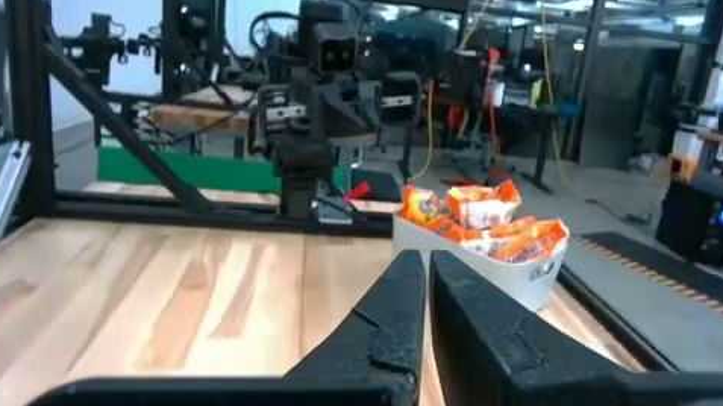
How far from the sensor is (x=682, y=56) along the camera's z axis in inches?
156.12

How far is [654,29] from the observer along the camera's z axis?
13.012 feet

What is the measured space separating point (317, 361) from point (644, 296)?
9.419 ft

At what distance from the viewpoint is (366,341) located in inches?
2.63

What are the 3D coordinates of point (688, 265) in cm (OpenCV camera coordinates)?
(200.3, 38.5, 290.3)

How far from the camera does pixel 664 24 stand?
3.947 m

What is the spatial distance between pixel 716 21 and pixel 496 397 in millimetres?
5046

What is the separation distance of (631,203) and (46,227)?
155.15 inches

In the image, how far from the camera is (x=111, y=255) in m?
0.604

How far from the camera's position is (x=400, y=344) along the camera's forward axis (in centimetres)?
6.5

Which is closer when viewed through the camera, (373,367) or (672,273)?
(373,367)

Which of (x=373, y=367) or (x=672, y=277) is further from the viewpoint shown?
(x=672, y=277)

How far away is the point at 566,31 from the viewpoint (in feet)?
11.629

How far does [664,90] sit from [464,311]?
15.821ft

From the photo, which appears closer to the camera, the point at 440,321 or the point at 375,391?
the point at 375,391

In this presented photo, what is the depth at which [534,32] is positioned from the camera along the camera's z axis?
352.5 cm

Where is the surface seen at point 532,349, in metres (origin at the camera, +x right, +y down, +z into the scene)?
(0.022, 0.019, 0.063)

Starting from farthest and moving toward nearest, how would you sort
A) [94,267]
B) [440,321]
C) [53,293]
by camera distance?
[94,267]
[53,293]
[440,321]

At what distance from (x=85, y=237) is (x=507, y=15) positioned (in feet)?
11.351

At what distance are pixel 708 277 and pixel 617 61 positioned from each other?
2100 mm

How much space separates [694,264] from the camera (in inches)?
115.83

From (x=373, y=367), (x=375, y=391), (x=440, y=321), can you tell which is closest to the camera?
(x=375, y=391)

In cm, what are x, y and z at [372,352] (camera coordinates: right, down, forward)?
(0.1, 1.9, 6.4)
